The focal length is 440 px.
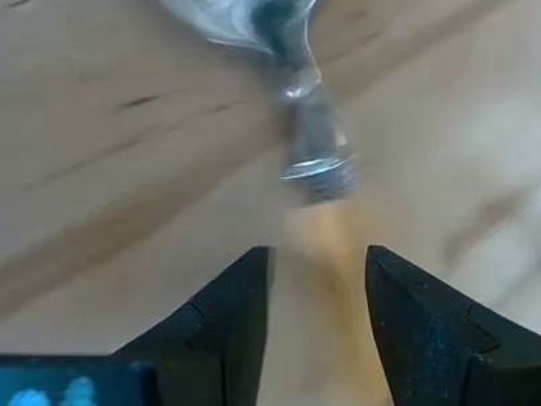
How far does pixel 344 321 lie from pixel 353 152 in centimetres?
6.0

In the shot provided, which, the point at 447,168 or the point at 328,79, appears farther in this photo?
the point at 447,168

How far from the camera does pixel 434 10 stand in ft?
0.371

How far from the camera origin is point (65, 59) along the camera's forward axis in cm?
7.4

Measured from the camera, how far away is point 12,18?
69 millimetres

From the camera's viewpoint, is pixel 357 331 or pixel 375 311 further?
pixel 357 331

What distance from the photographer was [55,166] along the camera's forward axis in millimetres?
81

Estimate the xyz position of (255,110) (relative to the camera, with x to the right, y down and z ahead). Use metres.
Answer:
(-0.003, -0.021, 0.097)

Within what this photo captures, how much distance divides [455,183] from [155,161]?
0.104 metres

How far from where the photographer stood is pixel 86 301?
0.309ft

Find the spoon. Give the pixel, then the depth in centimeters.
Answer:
(286, 94), 10.0 centimeters

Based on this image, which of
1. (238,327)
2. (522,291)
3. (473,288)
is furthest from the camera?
(522,291)

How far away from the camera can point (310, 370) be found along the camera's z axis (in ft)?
0.478

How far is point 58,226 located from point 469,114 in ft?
0.402

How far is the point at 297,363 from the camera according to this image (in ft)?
0.461

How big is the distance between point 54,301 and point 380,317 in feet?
0.225

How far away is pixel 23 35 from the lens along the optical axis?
0.230 feet

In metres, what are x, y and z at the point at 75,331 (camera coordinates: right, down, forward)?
(-0.042, 0.028, 0.096)
